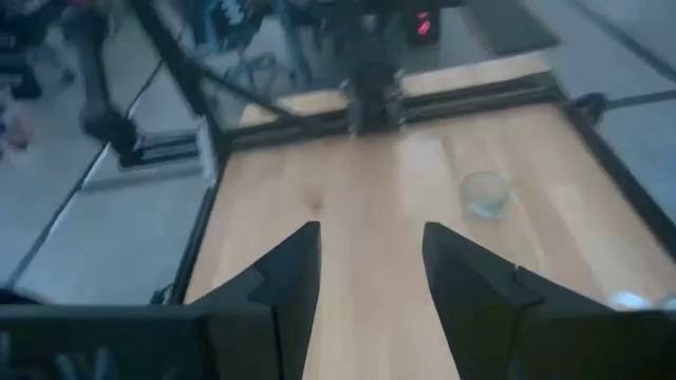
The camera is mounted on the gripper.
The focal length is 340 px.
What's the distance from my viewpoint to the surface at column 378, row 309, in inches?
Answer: It's roughly 19.3 inches from the lens.
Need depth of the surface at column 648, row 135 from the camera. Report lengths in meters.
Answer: It's roughly 1.731 meters from the lens.
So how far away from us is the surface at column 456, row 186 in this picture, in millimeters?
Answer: I'd estimate 615 millimeters.
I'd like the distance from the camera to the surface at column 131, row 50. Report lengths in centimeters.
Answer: About 399.2 centimeters.
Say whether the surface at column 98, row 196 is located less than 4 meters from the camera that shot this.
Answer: Yep.
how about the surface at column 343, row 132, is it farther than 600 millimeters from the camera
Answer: Yep.
